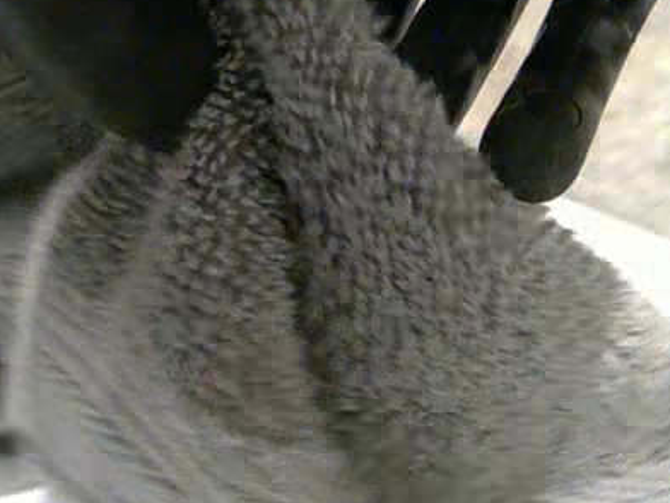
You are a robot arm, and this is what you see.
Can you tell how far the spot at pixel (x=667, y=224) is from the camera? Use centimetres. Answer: Approx. 61.1 cm
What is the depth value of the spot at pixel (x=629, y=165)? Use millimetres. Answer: Approx. 611 mm
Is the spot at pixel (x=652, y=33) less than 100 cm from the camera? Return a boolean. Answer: True
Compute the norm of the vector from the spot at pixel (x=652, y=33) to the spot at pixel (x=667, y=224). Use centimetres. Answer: Approx. 17.1 cm
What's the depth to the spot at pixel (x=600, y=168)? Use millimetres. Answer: Approx. 620 mm
